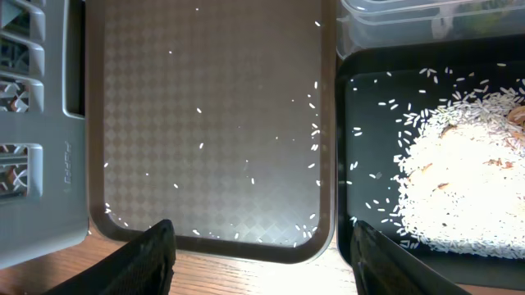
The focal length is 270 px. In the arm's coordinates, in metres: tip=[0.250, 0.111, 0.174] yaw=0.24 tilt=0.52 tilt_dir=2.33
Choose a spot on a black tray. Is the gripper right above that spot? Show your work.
Black tray: at (471, 56)
Spot straight below the gripper: (309, 183)
Gap right in the image ≈ 0.137 m
Gap up in the image ≈ 0.116 m
Image right, in the arm's axes = (cos(yaw), sin(yaw)) = (cos(0.24), sin(0.24)) = (0.971, 0.238)
Image up, in the arm's axes = (-sin(yaw), cos(yaw)) = (-0.238, 0.971)
Move = gap right × image right + gap up × image up = 0.137 × (0.971, 0.238) + 0.116 × (-0.238, 0.971) = (0.105, 0.145) m
New position = tip + move = (0.250, 0.111) + (0.105, 0.145) = (0.355, 0.256) m
Distance to move = √(0.105² + 0.145²) = 0.179 m
Lined up (within 0.02 m)? 0.179 ≥ 0.02, so no
